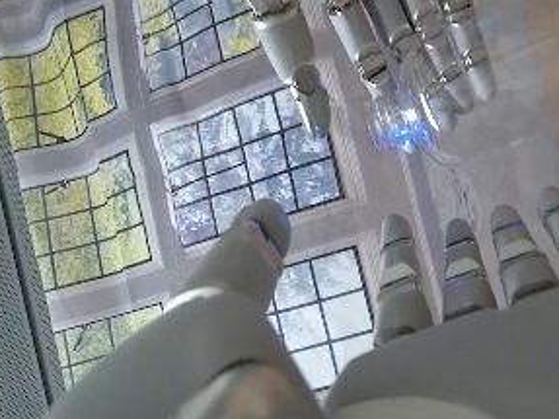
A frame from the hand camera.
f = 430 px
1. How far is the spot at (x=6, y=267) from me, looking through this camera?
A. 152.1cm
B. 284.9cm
A
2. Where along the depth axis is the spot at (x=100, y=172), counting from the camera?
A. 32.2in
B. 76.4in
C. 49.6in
A
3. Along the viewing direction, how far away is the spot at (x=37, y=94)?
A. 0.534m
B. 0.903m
B
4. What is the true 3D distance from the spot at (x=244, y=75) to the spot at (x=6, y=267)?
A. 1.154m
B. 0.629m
A
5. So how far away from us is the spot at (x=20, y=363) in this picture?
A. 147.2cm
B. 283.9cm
A
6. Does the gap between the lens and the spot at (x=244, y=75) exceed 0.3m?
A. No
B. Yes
B
